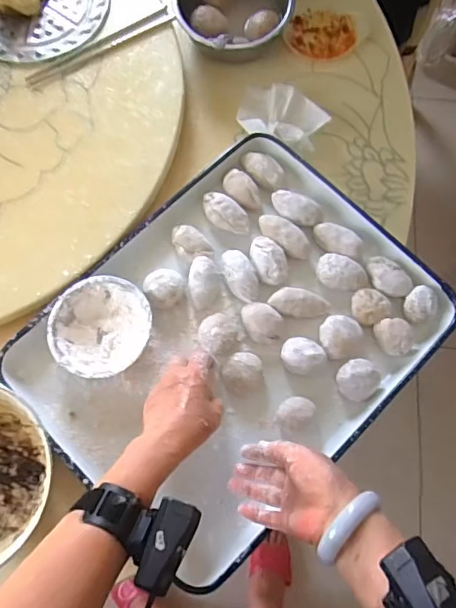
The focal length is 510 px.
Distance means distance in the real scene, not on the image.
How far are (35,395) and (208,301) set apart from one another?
237 millimetres

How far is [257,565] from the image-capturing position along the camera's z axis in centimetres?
118.6

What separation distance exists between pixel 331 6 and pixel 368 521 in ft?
2.418

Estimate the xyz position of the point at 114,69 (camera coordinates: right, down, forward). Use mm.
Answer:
(-156, -320, 699)

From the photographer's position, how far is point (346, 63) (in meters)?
0.745

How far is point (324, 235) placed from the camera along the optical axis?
64.1 cm

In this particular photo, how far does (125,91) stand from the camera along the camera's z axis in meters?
0.690

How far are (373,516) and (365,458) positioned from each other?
109.3 centimetres

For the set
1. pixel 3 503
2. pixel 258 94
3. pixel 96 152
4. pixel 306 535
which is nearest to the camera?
pixel 306 535

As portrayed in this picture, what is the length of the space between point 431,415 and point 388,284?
2.771 feet

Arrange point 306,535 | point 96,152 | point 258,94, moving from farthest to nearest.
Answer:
point 258,94 > point 96,152 > point 306,535

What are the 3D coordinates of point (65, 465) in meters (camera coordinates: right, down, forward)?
(-0.180, 0.179, 0.557)

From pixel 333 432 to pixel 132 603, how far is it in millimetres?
845

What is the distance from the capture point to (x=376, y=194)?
690mm

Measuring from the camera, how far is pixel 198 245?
0.633 meters

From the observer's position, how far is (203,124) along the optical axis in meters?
0.721

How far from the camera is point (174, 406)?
0.490 metres

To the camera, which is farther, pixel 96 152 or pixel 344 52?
pixel 344 52

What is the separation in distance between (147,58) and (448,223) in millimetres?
1178

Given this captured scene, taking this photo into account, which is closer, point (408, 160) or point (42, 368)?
point (42, 368)

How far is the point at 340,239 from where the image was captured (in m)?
0.632

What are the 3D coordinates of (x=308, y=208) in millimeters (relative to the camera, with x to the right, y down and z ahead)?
(102, -120, 642)

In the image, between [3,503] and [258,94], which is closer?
[3,503]
